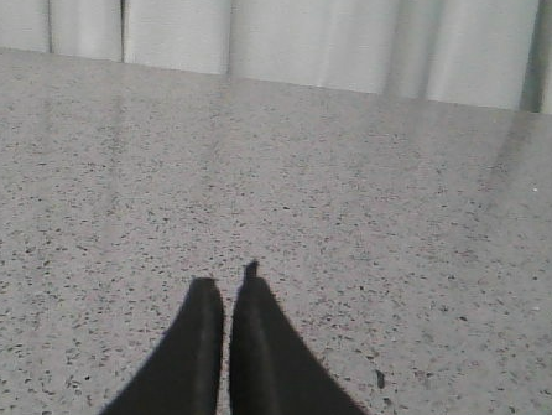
Out of the spot at column 343, row 165 and the spot at column 228, row 61, closest to the camera is the spot at column 343, row 165.
The z-distance from the camera to the spot at column 207, row 52 is 59 centimeters.
The range from the camera to the spot at column 469, row 45 is 59 centimeters.
Looking through the camera, the spot at column 464, row 316 is about 29 centimeters away.
Relative to the camera, the spot at column 438, row 43 sits at a depth of 60 centimeters.
The spot at column 458, row 200 sits 41 centimeters from the camera.
The spot at column 207, row 52 lies at a distance from the spot at column 464, row 316 of about 39 centimeters.
